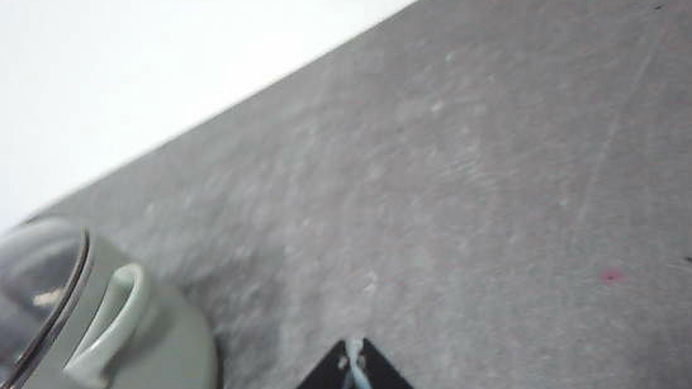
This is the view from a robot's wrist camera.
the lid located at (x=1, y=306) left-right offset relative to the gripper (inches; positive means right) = -11
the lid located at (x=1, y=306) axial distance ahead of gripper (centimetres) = 29
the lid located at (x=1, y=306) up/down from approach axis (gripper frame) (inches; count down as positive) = 5
